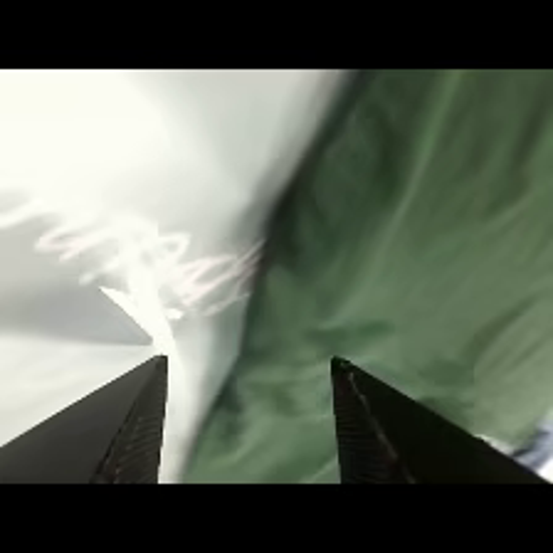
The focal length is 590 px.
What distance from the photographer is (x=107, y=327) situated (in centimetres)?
17.5

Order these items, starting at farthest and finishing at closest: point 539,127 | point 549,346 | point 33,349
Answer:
1. point 549,346
2. point 539,127
3. point 33,349

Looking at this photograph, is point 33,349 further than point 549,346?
No

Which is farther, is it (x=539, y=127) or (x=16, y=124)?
(x=539, y=127)

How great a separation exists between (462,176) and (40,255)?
0.156 m

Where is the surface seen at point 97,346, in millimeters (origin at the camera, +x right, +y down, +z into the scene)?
(-48, 18, 179)

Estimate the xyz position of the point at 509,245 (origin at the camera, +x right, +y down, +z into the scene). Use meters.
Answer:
(0.123, -0.020, 0.289)

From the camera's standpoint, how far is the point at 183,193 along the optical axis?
15.8 centimetres

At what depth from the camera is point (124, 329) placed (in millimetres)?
180

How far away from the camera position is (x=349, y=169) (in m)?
0.195

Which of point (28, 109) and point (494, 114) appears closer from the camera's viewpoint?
point (28, 109)

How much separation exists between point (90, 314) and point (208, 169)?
2.09 inches

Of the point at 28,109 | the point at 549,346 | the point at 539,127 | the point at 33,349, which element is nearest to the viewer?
the point at 28,109

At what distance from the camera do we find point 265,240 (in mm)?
194

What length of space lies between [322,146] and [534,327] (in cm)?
29.0

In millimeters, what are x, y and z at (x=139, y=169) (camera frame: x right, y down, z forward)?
(-29, -28, 144)

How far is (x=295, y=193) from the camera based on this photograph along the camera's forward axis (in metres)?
0.186

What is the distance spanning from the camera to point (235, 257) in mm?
190

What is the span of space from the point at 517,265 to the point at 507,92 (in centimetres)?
13.2

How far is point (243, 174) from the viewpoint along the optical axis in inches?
6.55

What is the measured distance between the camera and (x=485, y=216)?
0.837ft

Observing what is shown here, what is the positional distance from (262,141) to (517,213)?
0.520 ft

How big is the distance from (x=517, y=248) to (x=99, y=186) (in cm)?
22.8
